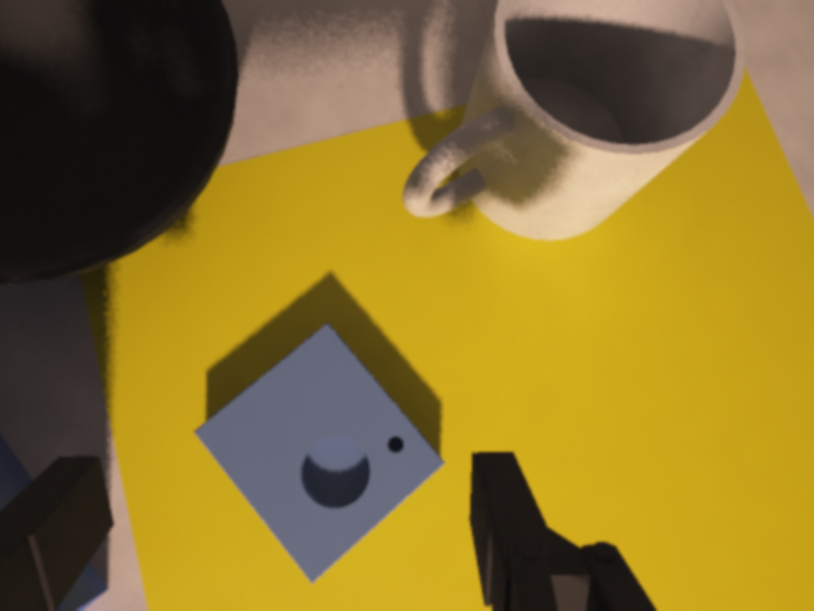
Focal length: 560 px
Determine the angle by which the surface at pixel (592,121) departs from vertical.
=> roughly 90°
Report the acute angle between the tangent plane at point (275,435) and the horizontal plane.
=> roughly 0°
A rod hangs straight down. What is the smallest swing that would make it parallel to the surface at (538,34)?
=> roughly 0°
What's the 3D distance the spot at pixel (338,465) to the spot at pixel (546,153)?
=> roughly 0.135 m
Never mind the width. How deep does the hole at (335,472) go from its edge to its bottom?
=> roughly 0.008 m
